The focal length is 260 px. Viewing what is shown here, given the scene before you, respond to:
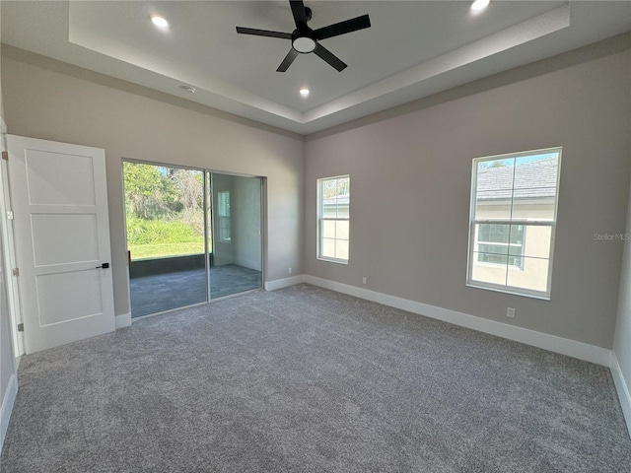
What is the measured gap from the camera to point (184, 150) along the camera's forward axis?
390 centimetres

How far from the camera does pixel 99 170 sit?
123 inches

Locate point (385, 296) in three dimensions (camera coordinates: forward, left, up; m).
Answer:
(4.36, -1.18, -1.00)

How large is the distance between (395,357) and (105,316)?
3.52 metres

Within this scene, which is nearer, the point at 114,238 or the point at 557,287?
the point at 557,287

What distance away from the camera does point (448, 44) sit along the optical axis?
289 cm

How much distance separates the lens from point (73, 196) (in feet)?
9.76

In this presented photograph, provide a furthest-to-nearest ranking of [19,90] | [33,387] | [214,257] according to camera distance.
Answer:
[214,257] > [19,90] > [33,387]

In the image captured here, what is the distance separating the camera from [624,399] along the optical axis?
2.02 m

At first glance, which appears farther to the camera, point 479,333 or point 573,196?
point 479,333

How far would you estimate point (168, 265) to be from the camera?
15.9 feet

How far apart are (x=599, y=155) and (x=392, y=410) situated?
315cm

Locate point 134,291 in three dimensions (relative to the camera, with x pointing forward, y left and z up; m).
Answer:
(4.25, 2.96, -0.90)

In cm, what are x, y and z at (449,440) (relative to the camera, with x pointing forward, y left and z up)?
(175, -90, -137)

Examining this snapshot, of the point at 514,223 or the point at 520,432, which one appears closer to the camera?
the point at 520,432

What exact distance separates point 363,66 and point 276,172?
245 centimetres

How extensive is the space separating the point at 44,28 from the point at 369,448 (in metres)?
4.39

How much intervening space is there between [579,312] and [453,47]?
3193mm

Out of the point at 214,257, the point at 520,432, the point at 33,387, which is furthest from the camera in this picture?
the point at 214,257

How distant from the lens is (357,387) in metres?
2.28

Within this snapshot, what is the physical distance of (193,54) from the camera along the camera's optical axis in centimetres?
307

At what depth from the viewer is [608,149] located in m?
2.54

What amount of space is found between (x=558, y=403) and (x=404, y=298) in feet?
6.99
